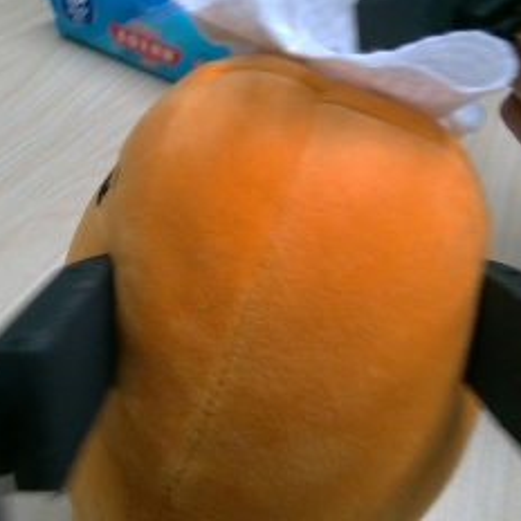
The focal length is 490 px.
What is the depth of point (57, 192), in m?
0.259
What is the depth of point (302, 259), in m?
0.073
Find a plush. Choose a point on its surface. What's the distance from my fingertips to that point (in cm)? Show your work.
Where the fingertips would meet: pixel (287, 279), depth ~ 11.2 cm
Plush: pixel (284, 286), depth ~ 7.2 cm
Forward = object depth - fingertip depth = 7.2 - 11.2 = -4.0 cm
Right of the fingertips ~ -0.4 cm
Down from the fingertips ~ -0.1 cm
Distance = sqrt(forward**2 + right**2 + down**2) = sqrt((-4.0)**2 + (-0.4)**2 + (-0.1)**2) = 4.0 cm
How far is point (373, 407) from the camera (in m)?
0.074
